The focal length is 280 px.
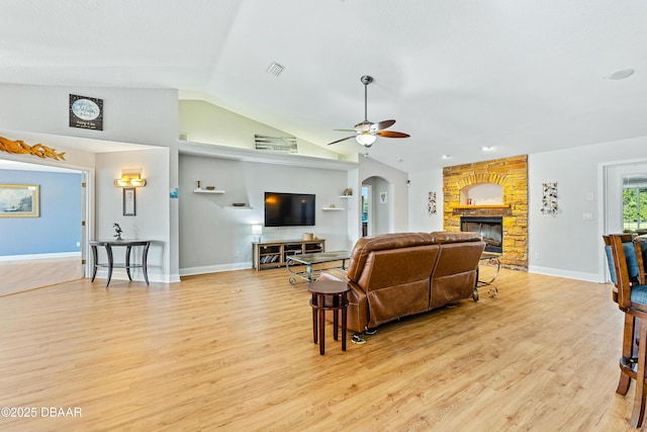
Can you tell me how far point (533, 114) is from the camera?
432 cm

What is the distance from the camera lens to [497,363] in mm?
2252

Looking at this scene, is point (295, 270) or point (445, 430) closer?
point (445, 430)

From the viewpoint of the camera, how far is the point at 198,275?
5512 millimetres

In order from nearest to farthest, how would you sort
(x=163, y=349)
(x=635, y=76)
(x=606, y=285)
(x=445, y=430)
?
(x=445, y=430), (x=163, y=349), (x=635, y=76), (x=606, y=285)

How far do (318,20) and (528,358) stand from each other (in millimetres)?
3954

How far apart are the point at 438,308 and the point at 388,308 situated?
1057 millimetres

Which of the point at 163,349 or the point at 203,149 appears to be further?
the point at 203,149

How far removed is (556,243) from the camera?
5.34m

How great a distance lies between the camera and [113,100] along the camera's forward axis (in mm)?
4617

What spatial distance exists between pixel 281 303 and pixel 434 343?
1.99 metres

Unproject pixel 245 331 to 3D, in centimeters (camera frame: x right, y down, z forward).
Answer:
(-80, 118, 289)

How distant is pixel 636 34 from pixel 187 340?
514cm

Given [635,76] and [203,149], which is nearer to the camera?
[635,76]

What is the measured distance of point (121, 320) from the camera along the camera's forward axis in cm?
316

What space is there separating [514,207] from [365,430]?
5918mm

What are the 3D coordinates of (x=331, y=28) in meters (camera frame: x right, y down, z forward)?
(0.09, -2.21, 3.34)

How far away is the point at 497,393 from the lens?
6.21 ft

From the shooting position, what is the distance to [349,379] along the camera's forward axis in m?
2.04

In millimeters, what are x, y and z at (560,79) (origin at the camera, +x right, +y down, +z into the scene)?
(2879, -1657, 3424)

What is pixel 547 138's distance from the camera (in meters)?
4.95

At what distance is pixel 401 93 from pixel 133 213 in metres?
5.00

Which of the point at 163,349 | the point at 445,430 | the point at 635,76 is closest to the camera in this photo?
the point at 445,430
